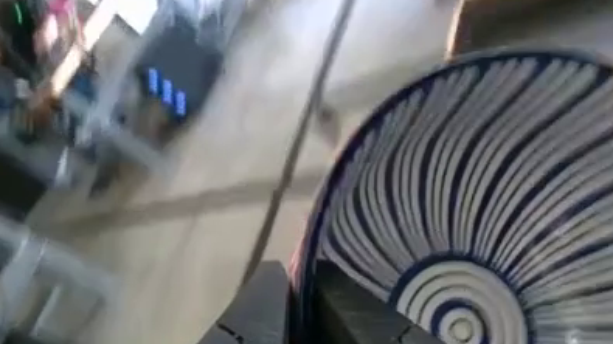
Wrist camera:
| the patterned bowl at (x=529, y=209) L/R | Right. |
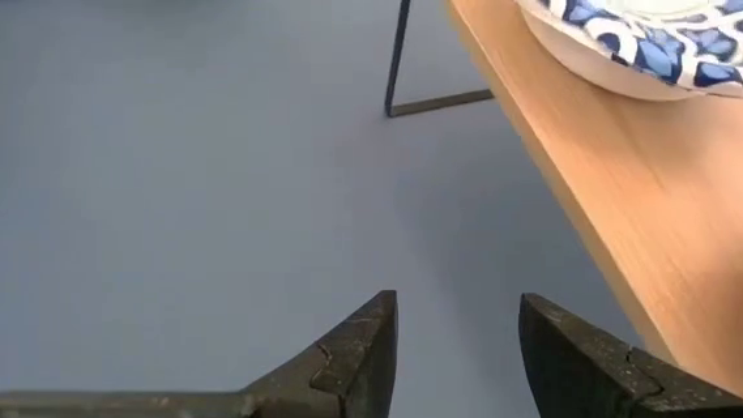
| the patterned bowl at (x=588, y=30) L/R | Right. |
